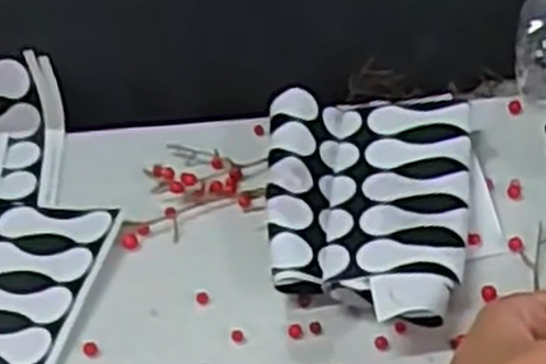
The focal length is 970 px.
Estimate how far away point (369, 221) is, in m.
0.54
